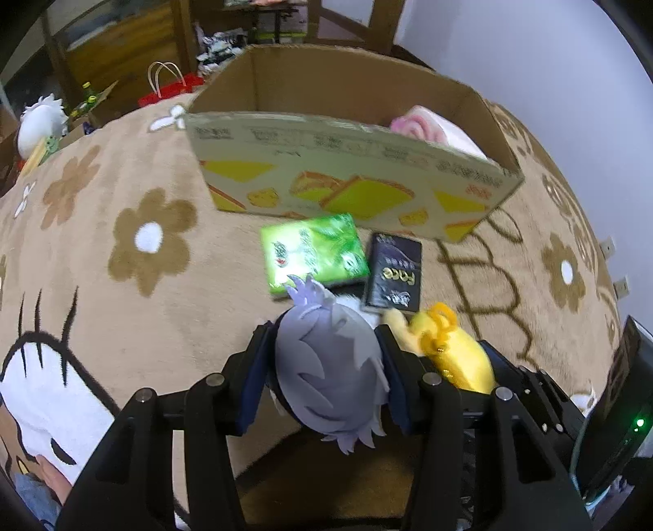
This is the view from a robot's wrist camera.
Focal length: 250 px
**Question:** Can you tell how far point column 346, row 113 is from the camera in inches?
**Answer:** 9.9

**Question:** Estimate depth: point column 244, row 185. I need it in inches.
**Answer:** 7.2

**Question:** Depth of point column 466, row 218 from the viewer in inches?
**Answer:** 7.5

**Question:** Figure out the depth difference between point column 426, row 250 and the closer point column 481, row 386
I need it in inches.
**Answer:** 3.8

